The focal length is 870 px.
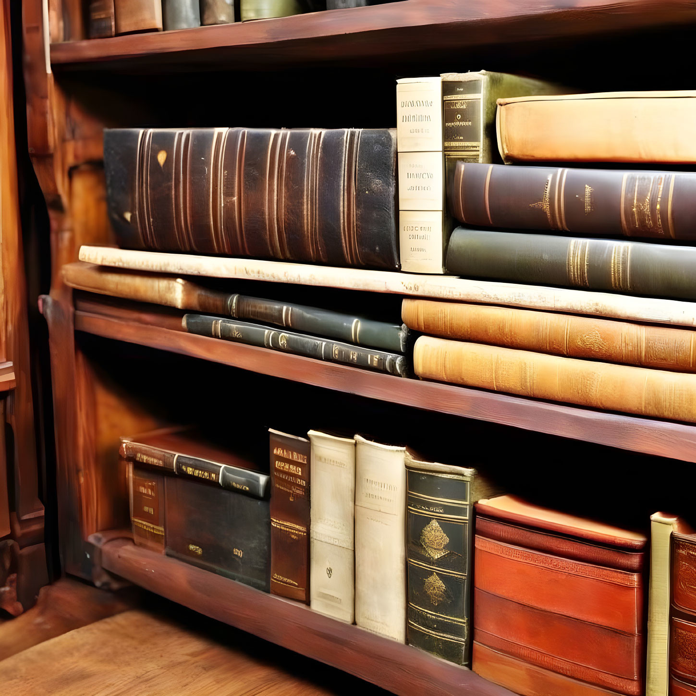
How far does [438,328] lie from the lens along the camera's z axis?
1037mm

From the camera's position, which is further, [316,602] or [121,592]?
[121,592]

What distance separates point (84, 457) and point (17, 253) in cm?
37

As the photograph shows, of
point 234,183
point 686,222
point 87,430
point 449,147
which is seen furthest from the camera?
point 87,430

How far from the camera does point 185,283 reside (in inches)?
51.3

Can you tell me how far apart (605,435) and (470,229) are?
29 centimetres

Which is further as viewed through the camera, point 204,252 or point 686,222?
point 204,252

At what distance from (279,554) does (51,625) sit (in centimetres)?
49

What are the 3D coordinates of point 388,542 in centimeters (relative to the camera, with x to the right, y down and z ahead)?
(5, 26, 114)

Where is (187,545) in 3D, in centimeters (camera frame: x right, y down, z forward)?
(-26, 32, 141)

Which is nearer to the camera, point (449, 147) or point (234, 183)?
point (449, 147)

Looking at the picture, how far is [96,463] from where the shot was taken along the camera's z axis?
155cm

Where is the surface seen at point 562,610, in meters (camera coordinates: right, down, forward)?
(0.24, 0.30, 0.98)

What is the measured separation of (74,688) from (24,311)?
0.63 m

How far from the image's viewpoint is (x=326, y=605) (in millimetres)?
1227

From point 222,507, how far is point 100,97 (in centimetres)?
73

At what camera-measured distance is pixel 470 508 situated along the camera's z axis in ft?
3.46

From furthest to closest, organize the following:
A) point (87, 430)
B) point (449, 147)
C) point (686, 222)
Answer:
point (87, 430) > point (449, 147) > point (686, 222)

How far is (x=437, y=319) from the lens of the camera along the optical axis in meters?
1.03

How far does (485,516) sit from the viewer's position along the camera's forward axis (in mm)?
1037

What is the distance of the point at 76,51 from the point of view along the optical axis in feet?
4.33

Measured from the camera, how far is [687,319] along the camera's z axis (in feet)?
2.78

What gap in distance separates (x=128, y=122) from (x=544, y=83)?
2.57 feet
